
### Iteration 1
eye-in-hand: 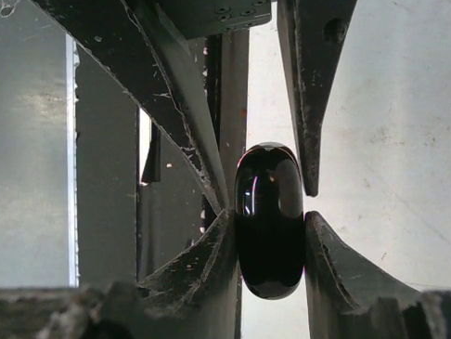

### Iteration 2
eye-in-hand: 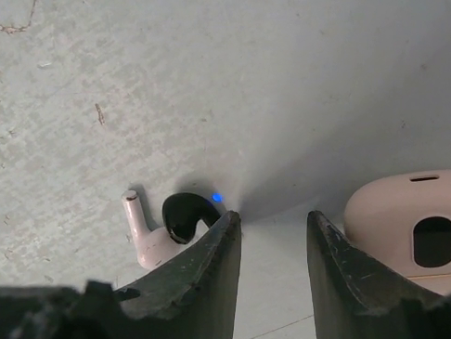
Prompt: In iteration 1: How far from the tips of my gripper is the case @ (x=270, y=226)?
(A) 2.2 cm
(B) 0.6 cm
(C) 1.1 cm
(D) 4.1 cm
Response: A

